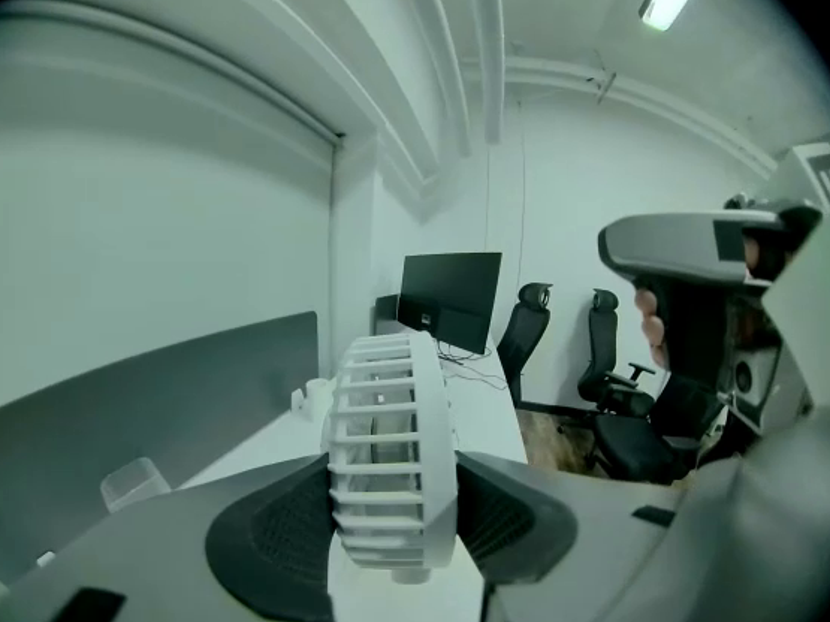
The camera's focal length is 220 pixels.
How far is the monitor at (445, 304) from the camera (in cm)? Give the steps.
Real span ≈ 35.1 cm
Edge pixels: (440, 339), (454, 254)
Span in pixels = √((454 − 440)² + (339 − 254)²) = 86 px
Distance = focal length × real span ÷ span in pixels = 220 × 35.1 ÷ 86 = 89.8 cm
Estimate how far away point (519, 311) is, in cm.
139.9
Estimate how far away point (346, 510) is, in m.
0.075
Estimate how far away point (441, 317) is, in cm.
90.6
